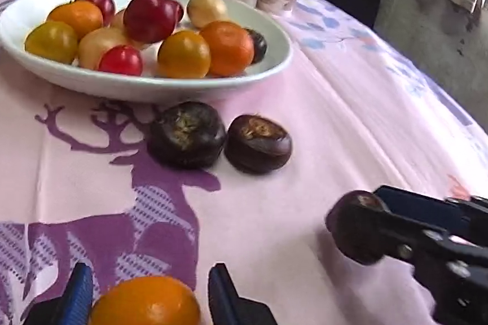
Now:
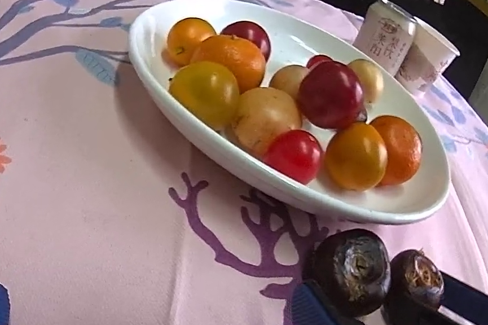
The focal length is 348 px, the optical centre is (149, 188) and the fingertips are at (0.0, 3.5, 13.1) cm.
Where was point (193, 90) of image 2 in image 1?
[39, 43]
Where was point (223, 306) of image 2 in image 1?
[79, 177]
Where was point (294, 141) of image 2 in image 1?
[116, 53]
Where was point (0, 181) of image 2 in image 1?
out of view
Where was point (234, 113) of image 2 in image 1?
[75, 51]
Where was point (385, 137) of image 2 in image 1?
[209, 36]
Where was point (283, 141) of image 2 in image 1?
[108, 56]
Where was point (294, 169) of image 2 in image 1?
[118, 69]
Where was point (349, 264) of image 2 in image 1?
[178, 124]
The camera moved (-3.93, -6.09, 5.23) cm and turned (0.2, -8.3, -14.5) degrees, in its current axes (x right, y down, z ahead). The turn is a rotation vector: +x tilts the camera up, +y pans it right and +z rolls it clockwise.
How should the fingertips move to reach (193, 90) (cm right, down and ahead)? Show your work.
Match in image 1: (39, 43)
Lens distortion: too large to triangulate
Estimated depth ≈ 16.8 cm
Right of the camera ≈ 2.2 cm
Down from the camera ≈ -4.9 cm
Offset = (right, down, depth) - fingertips = (2.2, -4.9, 16.8) - (0.0, 3.5, 13.1) = (2.2, -8.4, 3.7) cm
Between the fingers? no
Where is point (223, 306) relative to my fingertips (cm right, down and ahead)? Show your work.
Match in image 1: (79, 177)
Lens distortion: small
Without the rotation = (79, 177) rotated by (-0.2, 8.3, 14.5) degrees = (135, 168)
Shift in y = 168 - 306 = -138 px
Pixels from centre = 168 - 188 = -20 px
Depth = (focal length · move down - pixels from centre · move ahead) / shift = (348 · (-6.09) - (-20) · 5.23) / (-138) = (-2119.32 - (-104.6)) / (-138) = -2014.72 / (-138) = 14.6 cm
Right of the camera ≈ 3.3 cm
Down from the camera ≈ 5.2 cm
Offset = (right, down, depth) - fingertips = (3.3, 5.2, 14.6) - (0.0, 3.5, 13.1) = (3.3, 1.7, 1.5) cm
Between the fingers? no
